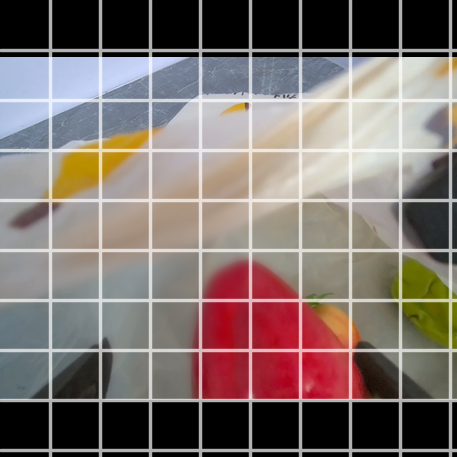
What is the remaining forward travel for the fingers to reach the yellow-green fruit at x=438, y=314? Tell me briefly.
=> 6.0 centimeters forward.
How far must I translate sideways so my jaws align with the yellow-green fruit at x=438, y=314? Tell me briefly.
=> It's 14.8 centimeters right.
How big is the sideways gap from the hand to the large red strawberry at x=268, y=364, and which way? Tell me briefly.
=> 1.3 centimeters right, more or less.
